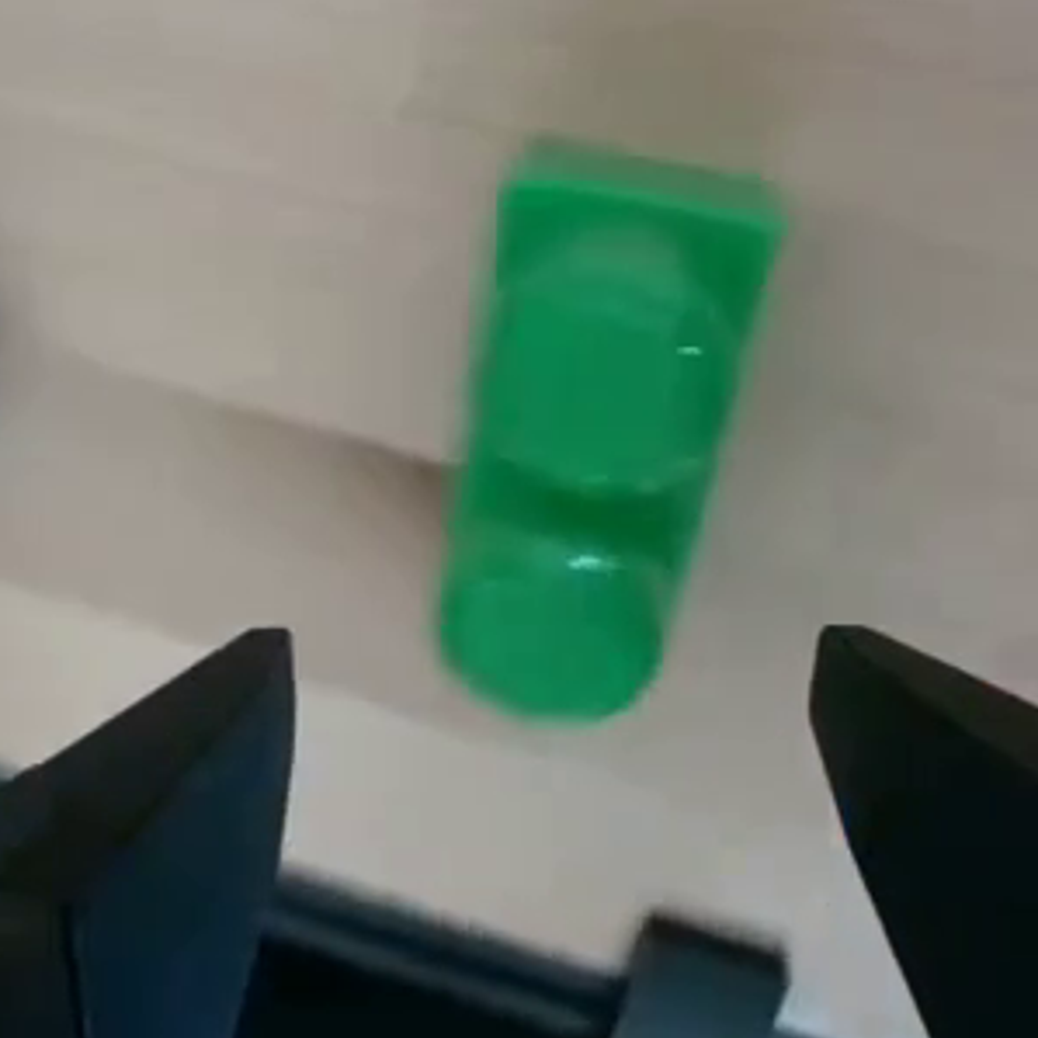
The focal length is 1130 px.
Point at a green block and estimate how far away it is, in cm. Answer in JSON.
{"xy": [637, 241], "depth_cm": 12.6}
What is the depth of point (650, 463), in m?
0.12
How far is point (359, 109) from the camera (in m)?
0.15
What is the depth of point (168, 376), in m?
0.18
